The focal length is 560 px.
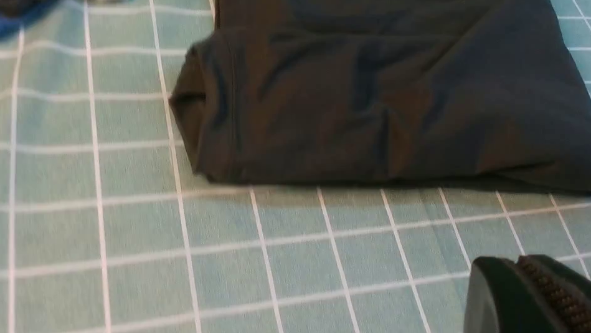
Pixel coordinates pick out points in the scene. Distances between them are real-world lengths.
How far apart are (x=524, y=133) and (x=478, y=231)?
3.15 inches

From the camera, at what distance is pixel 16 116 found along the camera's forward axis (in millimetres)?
355

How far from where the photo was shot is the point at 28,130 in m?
0.35

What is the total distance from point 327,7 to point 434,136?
154 mm

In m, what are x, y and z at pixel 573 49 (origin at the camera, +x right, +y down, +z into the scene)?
(0.267, -0.112, 0.540)

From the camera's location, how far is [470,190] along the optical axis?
42.5 cm

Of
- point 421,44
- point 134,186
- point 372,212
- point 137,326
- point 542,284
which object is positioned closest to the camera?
point 542,284

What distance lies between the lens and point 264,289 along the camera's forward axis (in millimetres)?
345

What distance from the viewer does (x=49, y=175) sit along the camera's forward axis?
34.2 cm

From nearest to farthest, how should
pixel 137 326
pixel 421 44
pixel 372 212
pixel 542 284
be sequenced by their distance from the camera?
pixel 542 284 < pixel 137 326 < pixel 372 212 < pixel 421 44

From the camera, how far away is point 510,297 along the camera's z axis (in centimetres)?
9.8

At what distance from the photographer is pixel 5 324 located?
0.30 metres

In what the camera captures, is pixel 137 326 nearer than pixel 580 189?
Yes

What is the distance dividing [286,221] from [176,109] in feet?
0.35

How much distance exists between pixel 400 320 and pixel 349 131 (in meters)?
0.13

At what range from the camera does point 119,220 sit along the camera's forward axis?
341 millimetres

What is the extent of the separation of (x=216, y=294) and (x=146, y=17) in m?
0.22

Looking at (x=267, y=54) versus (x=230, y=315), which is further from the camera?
(x=267, y=54)

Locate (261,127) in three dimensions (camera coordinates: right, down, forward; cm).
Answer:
(-2.2, -2.6, 36.8)

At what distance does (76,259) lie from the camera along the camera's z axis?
32.3cm

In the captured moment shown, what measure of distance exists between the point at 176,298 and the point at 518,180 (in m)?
0.27

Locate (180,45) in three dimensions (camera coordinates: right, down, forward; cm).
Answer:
(-8.5, -9.0, 41.8)
